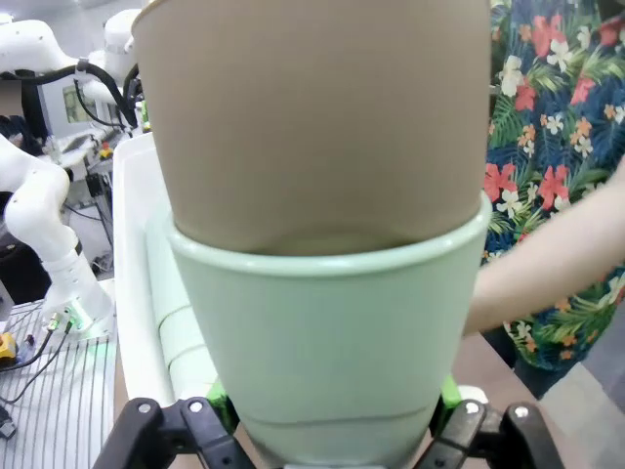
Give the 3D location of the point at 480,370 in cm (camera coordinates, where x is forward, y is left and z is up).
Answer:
(47.9, -26.2, -19.4)

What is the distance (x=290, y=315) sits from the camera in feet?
0.200

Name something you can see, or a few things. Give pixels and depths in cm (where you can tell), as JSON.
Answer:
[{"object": "basket", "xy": [132, 283]}, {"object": "mint cup", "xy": [332, 342], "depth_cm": 6.3}]

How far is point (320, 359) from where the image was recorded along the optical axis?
66 mm

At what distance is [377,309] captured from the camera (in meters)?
0.060

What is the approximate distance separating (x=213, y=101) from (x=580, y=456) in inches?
22.72

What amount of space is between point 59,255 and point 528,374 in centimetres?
103.3

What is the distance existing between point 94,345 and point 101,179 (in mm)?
1794

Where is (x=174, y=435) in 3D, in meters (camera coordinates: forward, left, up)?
(0.088, 0.041, -0.056)

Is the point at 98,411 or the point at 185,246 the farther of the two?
the point at 98,411

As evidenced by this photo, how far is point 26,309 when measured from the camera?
2.673 feet

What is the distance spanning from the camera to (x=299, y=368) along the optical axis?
0.068 metres

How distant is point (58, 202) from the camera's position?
25.72 inches

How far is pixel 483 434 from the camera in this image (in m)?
0.082

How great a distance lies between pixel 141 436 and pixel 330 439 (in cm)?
5.1

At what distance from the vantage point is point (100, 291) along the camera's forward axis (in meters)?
0.797

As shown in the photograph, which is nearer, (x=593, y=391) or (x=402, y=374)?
(x=402, y=374)
